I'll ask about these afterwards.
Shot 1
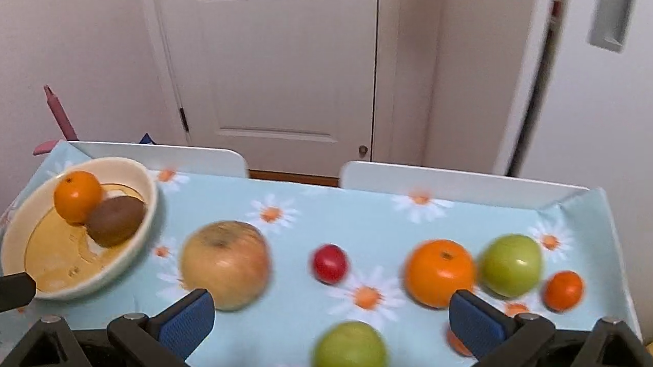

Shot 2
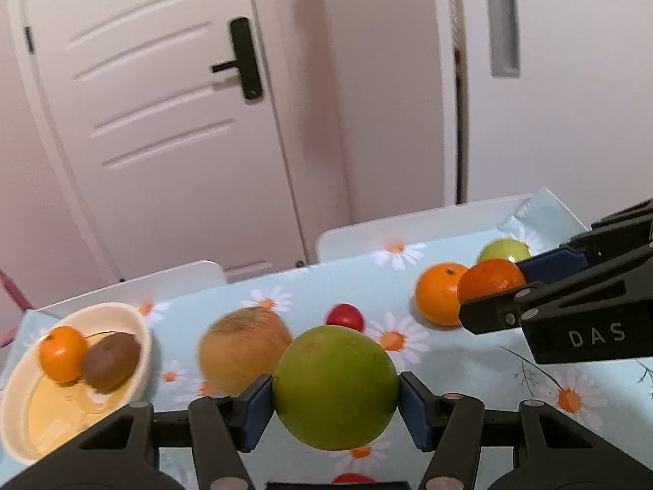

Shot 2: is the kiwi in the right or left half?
left

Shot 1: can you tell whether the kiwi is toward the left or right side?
left

